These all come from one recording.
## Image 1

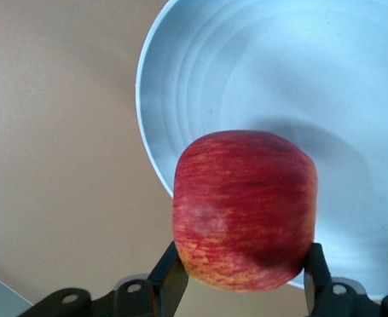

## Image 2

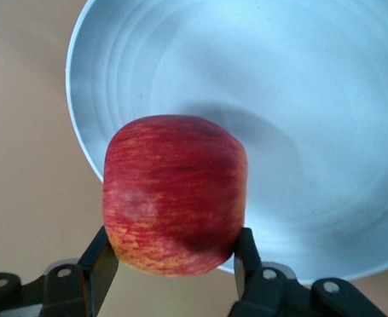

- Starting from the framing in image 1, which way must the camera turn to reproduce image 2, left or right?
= right
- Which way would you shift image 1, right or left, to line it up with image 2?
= left
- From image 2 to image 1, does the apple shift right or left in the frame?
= right
